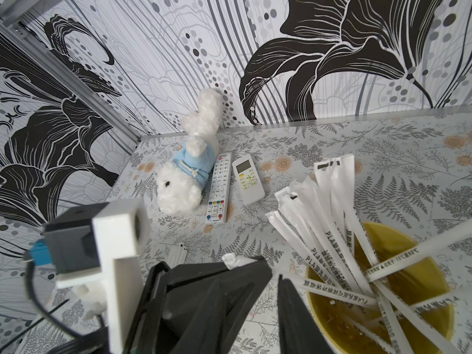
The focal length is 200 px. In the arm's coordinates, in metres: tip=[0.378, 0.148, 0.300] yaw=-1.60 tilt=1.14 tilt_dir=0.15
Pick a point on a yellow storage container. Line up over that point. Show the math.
Yellow storage container: pixel (425, 275)
Spot straight below the gripper: (317, 322)
Offset right in the image ≈ 0.118 m
Offset up in the image ≈ 0.026 m
Image right, in the arm's axes = (cos(yaw), sin(yaw)) = (cos(-1.60), sin(-1.60)) = (-0.029, -1.000)
Image up, in the arm's axes = (-sin(yaw), cos(yaw)) = (1.000, -0.029)
Move = offset right * image right + offset up * image up = 0.118 * (-0.029, -1.000) + 0.026 * (1.000, -0.029) = (0.023, -0.119) m
New position = tip + move = (0.378, 0.148) + (0.023, -0.119) = (0.401, 0.029) m
Distance to move = sqrt(0.023^2 + (-0.119)^2) = 0.121 m
Already lined up (within 0.02 m)? 0.121 >= 0.02, so no
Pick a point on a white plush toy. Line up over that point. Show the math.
White plush toy: pixel (185, 183)
Spot straight below the gripper: (317, 322)
Offset right in the image ≈ -0.232 m
Offset up in the image ≈ 0.238 m
Image right, in the arm's axes = (cos(yaw), sin(yaw)) = (cos(-1.60), sin(-1.60)) = (-0.029, -1.000)
Image up, in the arm's axes = (-sin(yaw), cos(yaw)) = (1.000, -0.029)
Move = offset right * image right + offset up * image up = -0.232 * (-0.029, -1.000) + 0.238 * (1.000, -0.029) = (0.245, 0.225) m
New position = tip + move = (0.378, 0.148) + (0.245, 0.225) = (0.623, 0.373) m
Distance to move = sqrt(0.245^2 + 0.225^2) = 0.333 m
Already lined up (within 0.02 m)? 0.333 >= 0.02, so no
